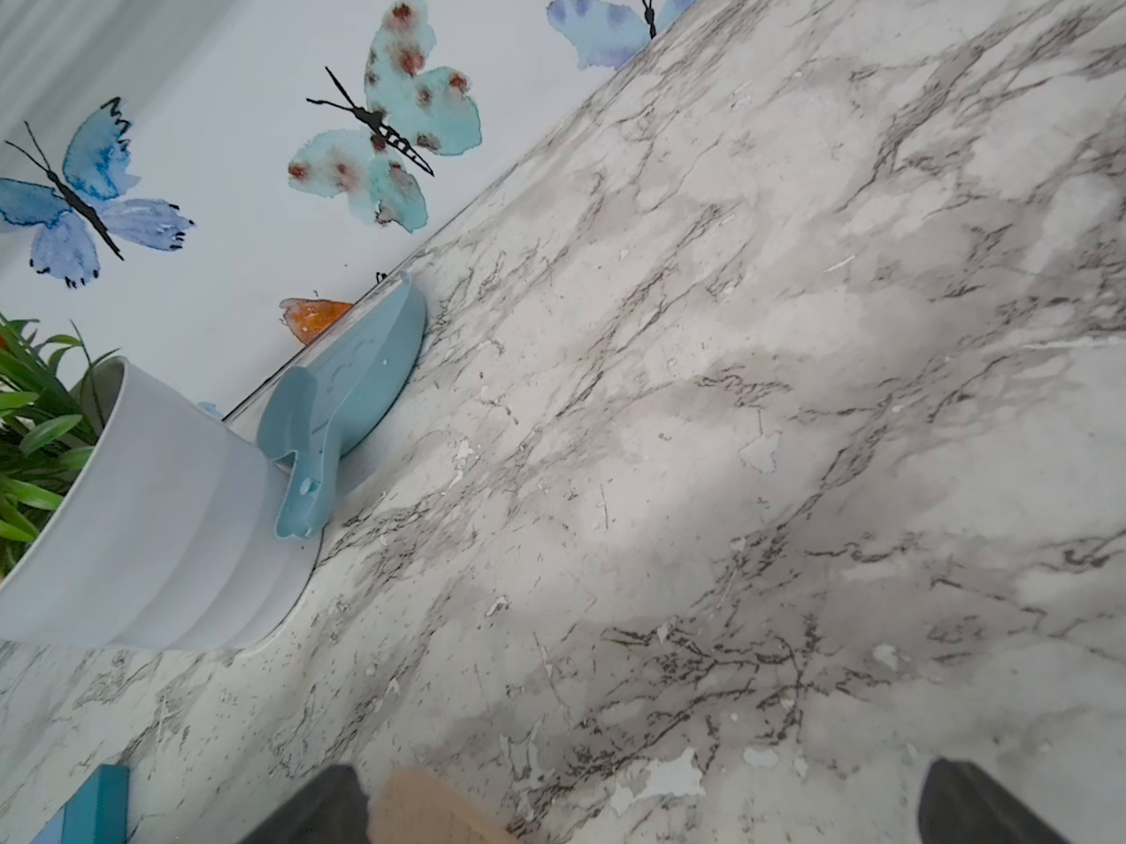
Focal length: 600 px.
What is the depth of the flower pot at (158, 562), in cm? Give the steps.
Actual size ≈ 11.3 cm
Edge pixels: (54, 515), (254, 643)
Size in the image = √((254 - 54)² + (643 - 515)²) = 237 px
Distance from the camera = focal length · actual size / size in the image = 600 · 11.3 / 237 = 28.6 cm
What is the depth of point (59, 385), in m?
0.263
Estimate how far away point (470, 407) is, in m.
0.329
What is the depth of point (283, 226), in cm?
45.6
